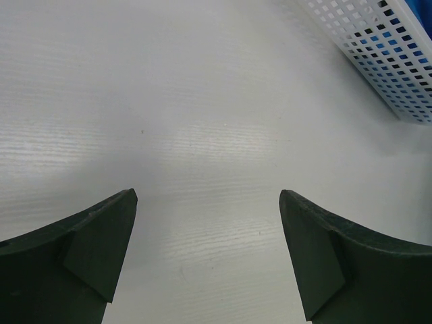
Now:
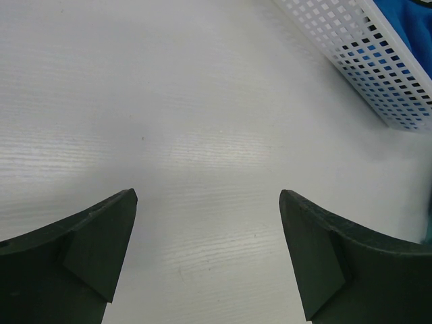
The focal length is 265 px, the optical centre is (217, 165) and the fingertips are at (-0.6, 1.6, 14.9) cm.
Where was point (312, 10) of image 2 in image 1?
out of view
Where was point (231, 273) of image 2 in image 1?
[234, 271]
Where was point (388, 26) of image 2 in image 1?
[407, 10]
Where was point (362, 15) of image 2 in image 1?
[378, 0]
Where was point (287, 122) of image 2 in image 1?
[294, 114]
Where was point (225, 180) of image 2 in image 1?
[229, 176]
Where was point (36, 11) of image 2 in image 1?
out of view
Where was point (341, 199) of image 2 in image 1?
[348, 195]
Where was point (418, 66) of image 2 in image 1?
out of view
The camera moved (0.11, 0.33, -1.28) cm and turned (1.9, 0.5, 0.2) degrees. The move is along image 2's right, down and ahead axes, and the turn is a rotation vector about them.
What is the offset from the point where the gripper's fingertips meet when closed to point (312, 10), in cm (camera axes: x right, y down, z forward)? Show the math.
In image 1: out of view, so can't triangulate
Depth by eye ≈ 27.9 cm
Right of the camera ≈ 10.1 cm
Down from the camera ≈ -16.6 cm
Offset = (right, down, depth) - fingertips = (10.1, -16.6, 27.9) - (-0.6, 1.6, 14.9) = (10.7, -18.2, 13.0) cm
Between the fingers? no
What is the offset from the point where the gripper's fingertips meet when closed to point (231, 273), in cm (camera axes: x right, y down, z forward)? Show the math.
In image 1: (234, 271)
Lens distortion: small
With the camera's turn undone = (234, 271) rotated by (-1.9, -0.5, -0.2) degrees = (232, 281)
Shift in y = 281 - 273 = 8 px, too small to triangulate
Depth by eye ≈ 27.8 cm
Right of the camera = (x - centre x) × depth / focal length = (231 - 217) × 27.8 / 265 = 1.5 cm
Down from the camera = (y - centre y) × depth / focal length = (273 - 165) × 27.8 / 265 = 11.3 cm
Offset = (right, down, depth) - fingertips = (1.5, 11.3, 27.8) - (-0.6, 1.6, 14.9) = (2.1, 9.7, 12.9) cm
Between the fingers? no
